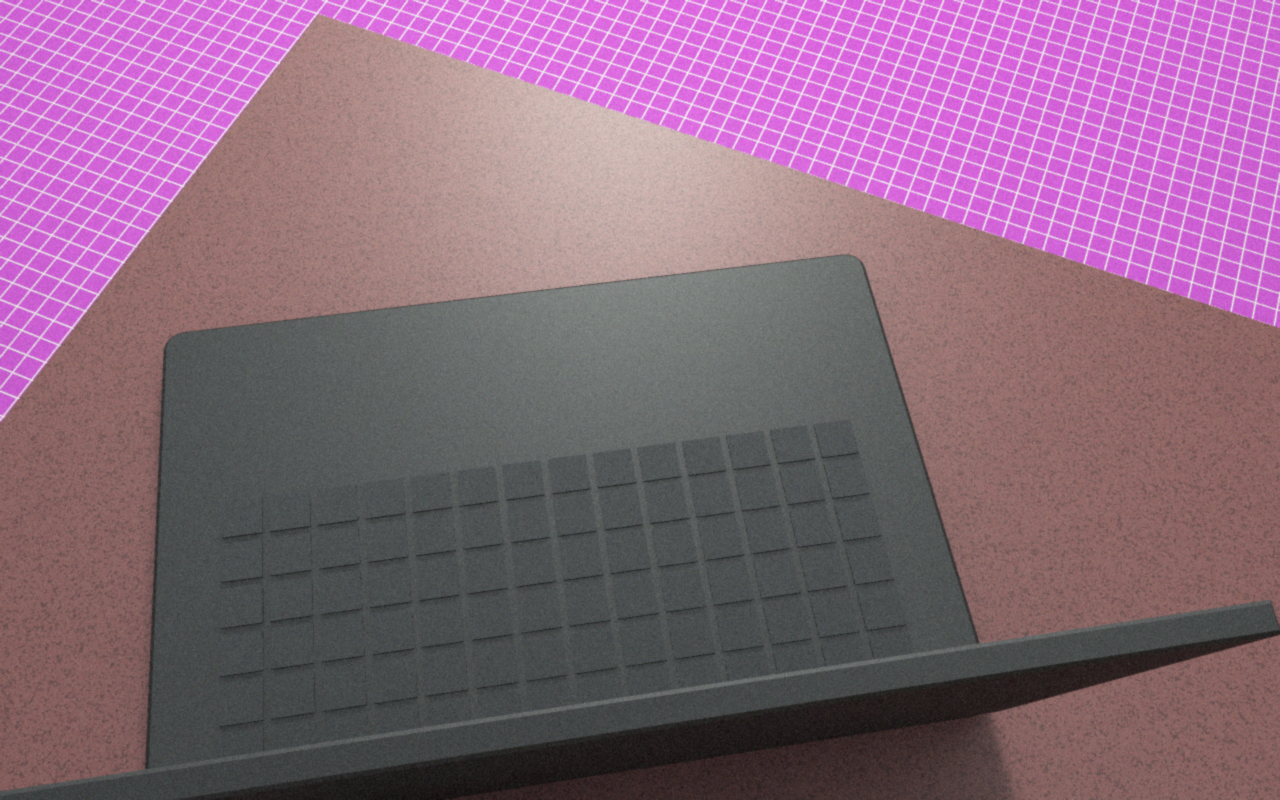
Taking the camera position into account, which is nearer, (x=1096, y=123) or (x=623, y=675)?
(x=623, y=675)

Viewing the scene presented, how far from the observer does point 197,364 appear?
0.517 metres

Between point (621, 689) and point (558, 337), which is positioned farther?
point (558, 337)

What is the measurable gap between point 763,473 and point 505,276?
15.7 centimetres

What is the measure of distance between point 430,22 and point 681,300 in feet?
3.826

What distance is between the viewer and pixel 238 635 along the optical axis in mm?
457

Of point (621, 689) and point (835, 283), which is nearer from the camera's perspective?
point (621, 689)

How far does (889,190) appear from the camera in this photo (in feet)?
4.751

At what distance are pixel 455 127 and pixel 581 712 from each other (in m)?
0.410

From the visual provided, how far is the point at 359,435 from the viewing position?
0.502m

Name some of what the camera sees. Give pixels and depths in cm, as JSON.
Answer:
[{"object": "laptop", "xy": [563, 546], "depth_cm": 47.8}]

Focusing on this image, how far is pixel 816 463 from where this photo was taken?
500mm

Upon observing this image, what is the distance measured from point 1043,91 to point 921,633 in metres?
1.244

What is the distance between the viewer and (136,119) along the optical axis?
1.480 m

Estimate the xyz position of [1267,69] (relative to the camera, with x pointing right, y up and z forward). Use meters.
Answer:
(0.822, 0.433, 1.560)

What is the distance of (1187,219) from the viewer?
4.709ft

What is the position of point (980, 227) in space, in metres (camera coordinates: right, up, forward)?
(0.407, 0.206, 1.423)

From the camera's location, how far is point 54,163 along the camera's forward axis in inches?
56.80
